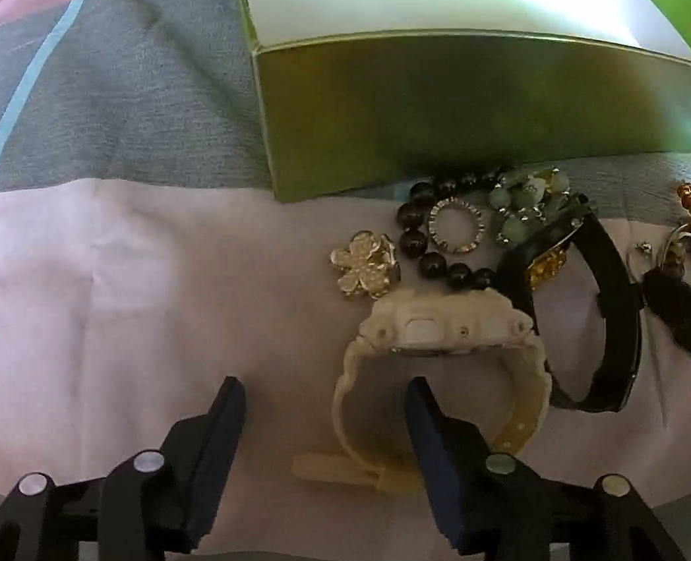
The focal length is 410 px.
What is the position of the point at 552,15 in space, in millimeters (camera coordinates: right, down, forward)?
(135, -168, 193)

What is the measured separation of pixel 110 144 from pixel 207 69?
0.180ft

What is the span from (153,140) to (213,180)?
0.036 metres

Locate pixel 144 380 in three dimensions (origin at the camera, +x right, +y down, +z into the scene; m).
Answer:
(-0.066, 0.033, 0.119)

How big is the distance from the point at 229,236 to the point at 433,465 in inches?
3.84

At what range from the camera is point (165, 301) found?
0.418ft

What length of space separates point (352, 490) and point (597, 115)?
0.158 meters

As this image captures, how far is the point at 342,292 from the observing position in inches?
5.23

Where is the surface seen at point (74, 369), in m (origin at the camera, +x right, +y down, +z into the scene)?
(-0.096, 0.032, 0.118)

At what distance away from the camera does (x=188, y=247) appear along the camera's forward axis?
0.437 ft

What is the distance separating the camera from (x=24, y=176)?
0.452 ft

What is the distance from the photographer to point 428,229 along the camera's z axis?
142mm

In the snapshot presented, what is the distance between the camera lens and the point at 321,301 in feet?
0.431

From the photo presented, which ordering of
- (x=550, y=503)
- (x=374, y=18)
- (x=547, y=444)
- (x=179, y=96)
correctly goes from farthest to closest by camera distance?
(x=374, y=18)
(x=179, y=96)
(x=547, y=444)
(x=550, y=503)

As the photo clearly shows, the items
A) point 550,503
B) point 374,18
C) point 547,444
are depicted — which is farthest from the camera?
point 374,18

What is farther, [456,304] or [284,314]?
[284,314]

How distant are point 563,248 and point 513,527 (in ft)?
0.364

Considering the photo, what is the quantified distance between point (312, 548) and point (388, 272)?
93 mm

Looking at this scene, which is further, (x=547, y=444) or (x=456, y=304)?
(x=547, y=444)

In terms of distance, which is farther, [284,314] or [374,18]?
[374,18]

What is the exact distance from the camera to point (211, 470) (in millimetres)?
81

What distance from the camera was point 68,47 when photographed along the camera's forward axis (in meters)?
0.161

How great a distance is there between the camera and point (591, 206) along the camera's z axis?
0.495 ft
